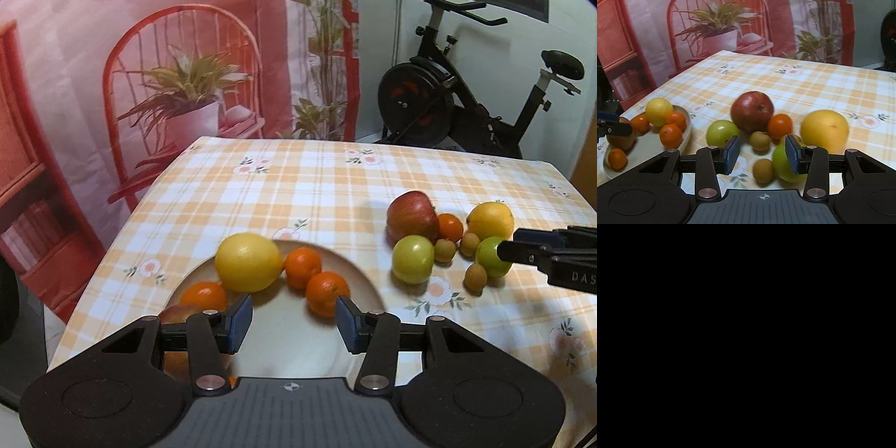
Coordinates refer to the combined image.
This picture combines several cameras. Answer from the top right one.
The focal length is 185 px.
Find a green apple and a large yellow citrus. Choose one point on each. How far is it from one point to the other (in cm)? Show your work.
Green apple: at (721, 133), depth ≈ 22.9 cm
Large yellow citrus: at (824, 132), depth ≈ 19.0 cm
Difference across the image ≈ 12.0 cm
Depth difference = 22.9 - 19.0 = 3.9 cm
Straight-line distance = √(difference across the image² + depth difference²) = √(12.0² + 3.9²) = 12.6 cm
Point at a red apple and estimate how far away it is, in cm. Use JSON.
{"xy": [752, 112], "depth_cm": 24.7}
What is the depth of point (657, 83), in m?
0.67
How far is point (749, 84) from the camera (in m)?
0.41
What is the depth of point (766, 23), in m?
0.73
